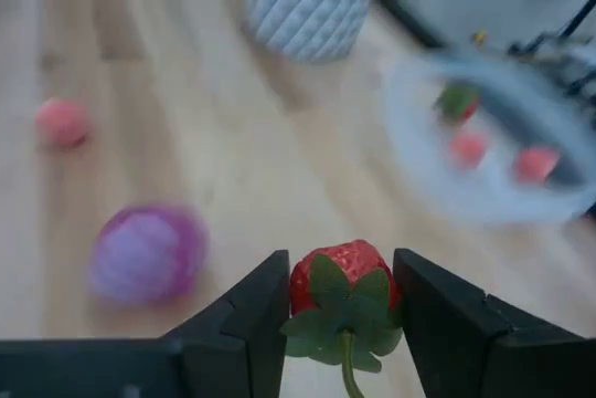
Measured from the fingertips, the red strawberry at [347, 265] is 12 millimeters away.
